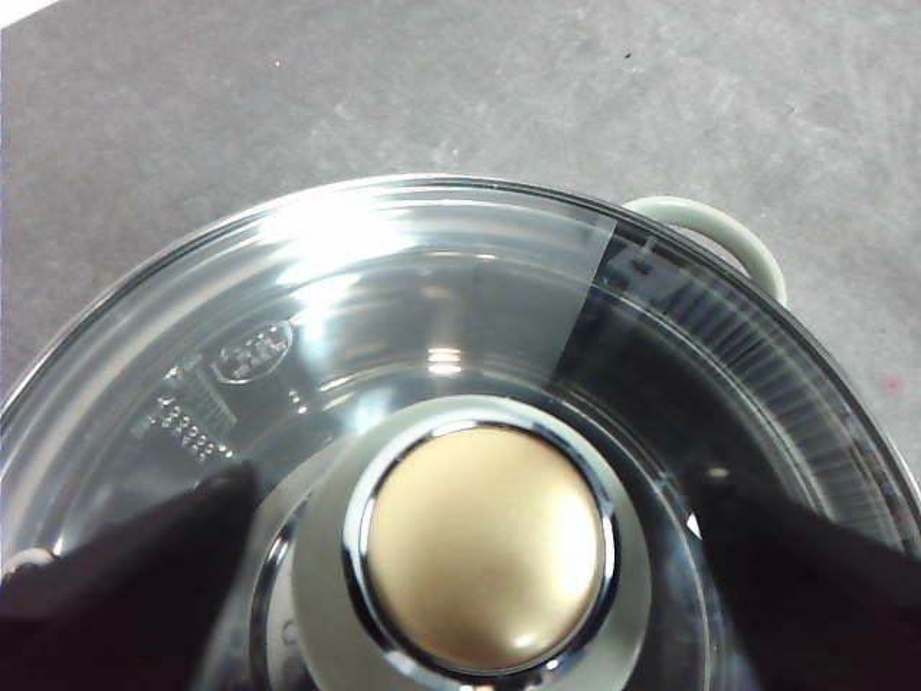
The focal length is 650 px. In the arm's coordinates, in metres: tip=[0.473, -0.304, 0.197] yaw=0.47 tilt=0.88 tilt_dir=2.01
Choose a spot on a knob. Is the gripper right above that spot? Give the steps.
Knob: at (482, 549)
Spot straight below the gripper: (470, 478)
Offset right in the picture ≈ 0.001 m
Offset up in the picture ≈ -0.017 m
Picture right, in the arm's axes = (cos(yaw), sin(yaw)) = (cos(0.47), sin(0.47)) = (0.892, 0.453)
Picture up, in the arm's axes = (-sin(yaw), cos(yaw)) = (-0.453, 0.892)
Move = offset right × picture right + offset up × picture up = 0.001 × (0.892, 0.453) + (-0.017) × (-0.453, 0.892) = (0.009, -0.015) m
Goal = tip + move = (0.473, -0.304) + (0.009, -0.015) = (0.482, -0.319) m
Length of the move = √(0.009² + (-0.015)²) = 0.017 m
Lined up (within 0.02 m)? 0.017 < 0.02, so yes
